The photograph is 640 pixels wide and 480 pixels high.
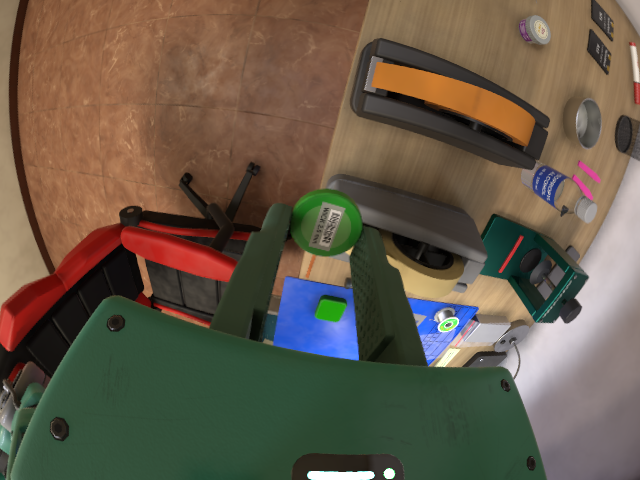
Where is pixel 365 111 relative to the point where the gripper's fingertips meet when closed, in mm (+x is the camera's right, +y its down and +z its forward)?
(40, -109, 67)

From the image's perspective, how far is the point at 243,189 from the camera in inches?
40.21

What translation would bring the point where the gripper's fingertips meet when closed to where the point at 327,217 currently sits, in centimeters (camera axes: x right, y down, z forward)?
(0.2, -0.1, -2.2)

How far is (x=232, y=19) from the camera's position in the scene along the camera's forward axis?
0.711 meters

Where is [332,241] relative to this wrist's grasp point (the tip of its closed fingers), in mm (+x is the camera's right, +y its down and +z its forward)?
(5, 11, -14)

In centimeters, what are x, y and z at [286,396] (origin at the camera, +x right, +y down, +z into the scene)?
(-0.6, 2.7, 3.8)

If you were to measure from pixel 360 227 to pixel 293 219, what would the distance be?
0.034 metres

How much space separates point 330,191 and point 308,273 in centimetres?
5.4

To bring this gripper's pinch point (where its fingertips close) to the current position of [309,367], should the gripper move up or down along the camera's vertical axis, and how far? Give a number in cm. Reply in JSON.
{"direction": "down", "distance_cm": 3.4}

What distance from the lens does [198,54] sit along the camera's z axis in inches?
30.91

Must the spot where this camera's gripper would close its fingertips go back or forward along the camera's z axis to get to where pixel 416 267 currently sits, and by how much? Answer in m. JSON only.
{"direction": "forward", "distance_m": 0.086}

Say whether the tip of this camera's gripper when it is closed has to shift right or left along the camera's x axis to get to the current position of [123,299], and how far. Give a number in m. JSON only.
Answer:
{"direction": "left", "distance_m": 0.044}

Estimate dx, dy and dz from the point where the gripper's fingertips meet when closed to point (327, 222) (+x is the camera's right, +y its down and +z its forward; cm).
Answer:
(0.2, 0.1, -2.0)

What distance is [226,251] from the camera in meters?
0.742

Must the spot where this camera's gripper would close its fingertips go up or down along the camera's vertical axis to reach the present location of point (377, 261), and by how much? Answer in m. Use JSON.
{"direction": "down", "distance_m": 0.019}

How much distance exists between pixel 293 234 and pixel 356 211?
0.034 meters

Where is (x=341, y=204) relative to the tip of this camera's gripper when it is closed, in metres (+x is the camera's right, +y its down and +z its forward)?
(0.009, -0.007, -0.026)

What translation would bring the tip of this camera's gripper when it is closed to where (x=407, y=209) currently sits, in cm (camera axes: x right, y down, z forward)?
(9.8, -2.5, 13.1)

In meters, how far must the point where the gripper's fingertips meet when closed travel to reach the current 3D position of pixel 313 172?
0.972

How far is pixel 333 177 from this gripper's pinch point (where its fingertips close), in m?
0.173
